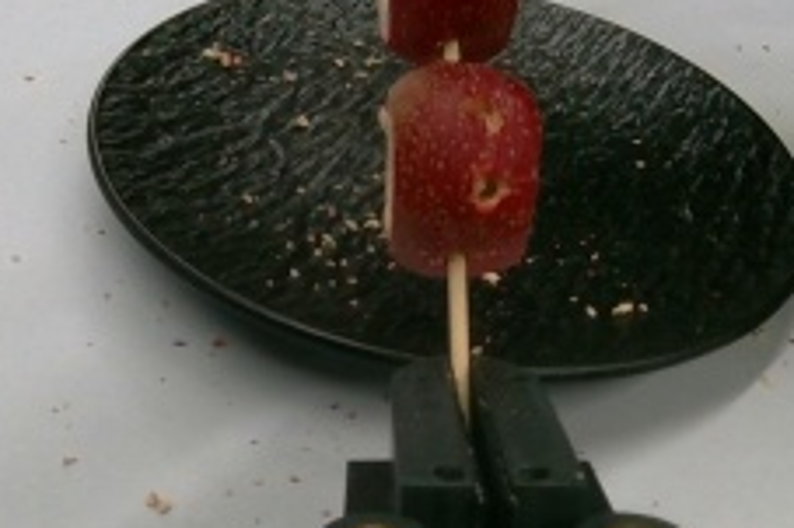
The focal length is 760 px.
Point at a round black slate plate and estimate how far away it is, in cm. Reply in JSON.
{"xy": [236, 134], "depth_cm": 22.8}
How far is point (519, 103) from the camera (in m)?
0.097
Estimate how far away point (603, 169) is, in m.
0.242
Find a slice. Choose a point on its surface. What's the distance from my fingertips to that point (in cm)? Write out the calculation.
Where the fingertips would meet: at (446, 428), depth ≈ 11.4 cm
Slice: at (459, 117), depth ≈ 9.4 cm
Forward = object depth − fingertip depth = 9.4 − 11.4 = -2.0 cm
Right of the fingertips ≈ 0.0 cm
Down from the fingertips ≈ -4.0 cm
Straight-line distance = √(forward² + right² + down²) = √((-2.0)² + 0.0² + (-4.0)²) = 4.5 cm
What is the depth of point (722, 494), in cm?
17.1
